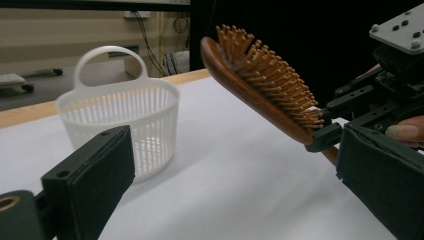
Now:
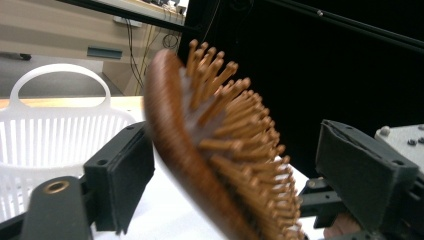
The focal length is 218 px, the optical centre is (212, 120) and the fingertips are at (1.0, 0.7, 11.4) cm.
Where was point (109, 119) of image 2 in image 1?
[149, 90]
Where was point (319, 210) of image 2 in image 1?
[349, 107]
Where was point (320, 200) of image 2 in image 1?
[347, 98]
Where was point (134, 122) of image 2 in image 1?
[171, 87]
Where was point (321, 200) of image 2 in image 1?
[348, 98]
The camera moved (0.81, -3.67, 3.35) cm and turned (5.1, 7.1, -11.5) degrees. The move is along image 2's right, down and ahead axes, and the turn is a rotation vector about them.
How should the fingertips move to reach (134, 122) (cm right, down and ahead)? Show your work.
Match in image 1: (171, 87)
Lens distortion: small
Corrected for the turn = (171, 87) rotated by (-5.1, -7.1, 11.5) degrees = (149, 95)
Shift in y = 95 - 122 = -27 px
Pixels from centre = 95 - 120 = -25 px
Depth = (focal length * move down - pixels from centre * move ahead) / shift = (218 * (-3.67) - (-25) * 3.35) / (-27) = (-800.06 - (-83.75)) / (-27) = -716.31 / (-27) = 26.5 cm
Right of the camera = (x - centre x) * depth / focal length = (134 - 212) * 26.5 / 218 = -9.5 cm
Down from the camera = (y - centre y) * depth / focal length = (122 - 120) * 26.5 / 218 = 0.2 cm
From the fingertips = (right, down, depth) - fingertips = (-9.5, 0.2, 26.5) - (1.0, 0.7, 11.4) = (-10.5, -0.5, 15.1) cm
Between the fingers? no
